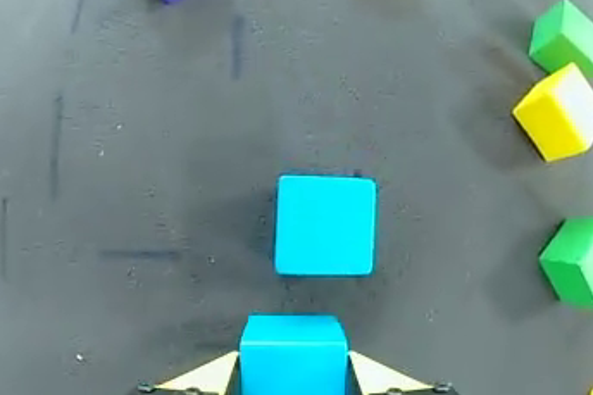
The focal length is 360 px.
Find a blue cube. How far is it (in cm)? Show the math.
Position in the image: (323, 213)
Endpoints: (277, 224), (375, 228)
Span in the image = √((375 - 277)² + (228 - 224)²) = 98 px
Physical span ≈ 3.0 cm
Distance = focal length × physical span / span in the image = 360 × 3.0 / 98 = 11.0 cm
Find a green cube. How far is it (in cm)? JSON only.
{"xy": [583, 263], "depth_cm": 11.4}
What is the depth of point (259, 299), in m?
0.138
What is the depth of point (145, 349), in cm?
13.5
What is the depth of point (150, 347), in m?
0.136
